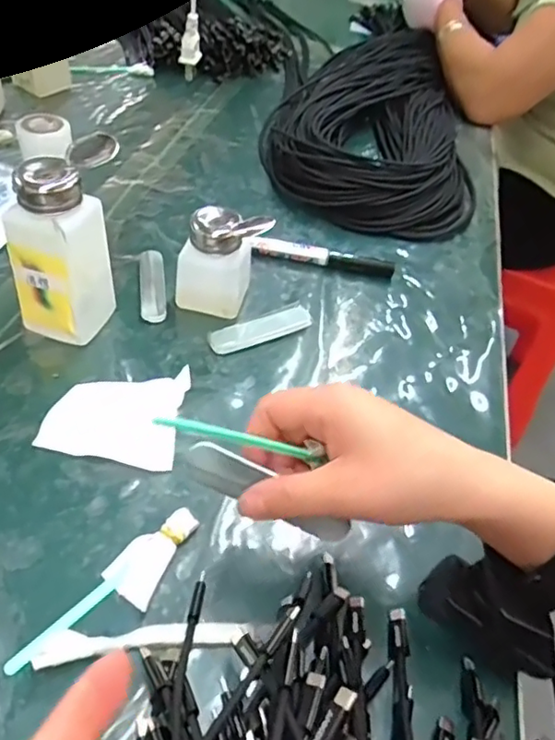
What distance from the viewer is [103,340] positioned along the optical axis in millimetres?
446

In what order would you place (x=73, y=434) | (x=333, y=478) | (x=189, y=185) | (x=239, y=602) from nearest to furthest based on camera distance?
1. (x=333, y=478)
2. (x=239, y=602)
3. (x=73, y=434)
4. (x=189, y=185)

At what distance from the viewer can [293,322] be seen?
481 mm

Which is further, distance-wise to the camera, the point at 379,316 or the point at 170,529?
the point at 379,316

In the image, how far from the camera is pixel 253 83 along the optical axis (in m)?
0.835

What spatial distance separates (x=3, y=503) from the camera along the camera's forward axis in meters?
0.345

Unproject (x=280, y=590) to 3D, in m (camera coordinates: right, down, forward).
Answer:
(0.002, 0.124, 0.328)

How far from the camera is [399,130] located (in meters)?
0.727

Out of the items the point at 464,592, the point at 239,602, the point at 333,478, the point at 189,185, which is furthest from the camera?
the point at 189,185

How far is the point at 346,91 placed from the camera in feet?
2.388

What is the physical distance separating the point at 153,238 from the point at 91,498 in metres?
0.276

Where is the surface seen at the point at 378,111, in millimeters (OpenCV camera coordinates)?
(133, -341, 768)

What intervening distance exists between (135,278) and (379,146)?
392 millimetres

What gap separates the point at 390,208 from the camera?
59.6 cm

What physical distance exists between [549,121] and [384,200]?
0.602 m

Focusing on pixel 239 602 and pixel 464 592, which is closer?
pixel 464 592

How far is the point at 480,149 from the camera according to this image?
774 mm

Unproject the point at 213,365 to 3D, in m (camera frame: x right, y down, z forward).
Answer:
(-0.049, -0.003, 0.441)

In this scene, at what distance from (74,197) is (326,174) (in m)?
0.283

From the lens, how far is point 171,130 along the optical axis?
0.696m

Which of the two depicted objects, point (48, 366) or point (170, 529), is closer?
point (170, 529)

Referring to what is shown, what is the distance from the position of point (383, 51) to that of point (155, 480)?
0.748m

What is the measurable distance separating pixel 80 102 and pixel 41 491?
0.553 m
